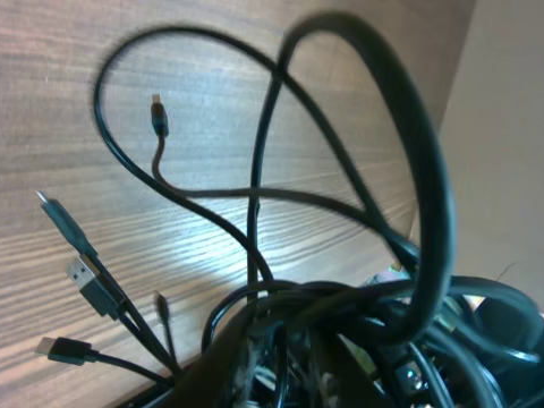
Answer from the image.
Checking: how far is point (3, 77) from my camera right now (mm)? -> 236 mm.
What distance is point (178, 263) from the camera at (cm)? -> Point (178, 263) sits about 39.5 cm away.
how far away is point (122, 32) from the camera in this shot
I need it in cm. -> 27.7 cm or so.
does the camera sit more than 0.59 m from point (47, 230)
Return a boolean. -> False
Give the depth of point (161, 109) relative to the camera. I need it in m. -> Looks like 0.318 m.
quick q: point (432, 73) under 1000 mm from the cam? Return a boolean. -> True
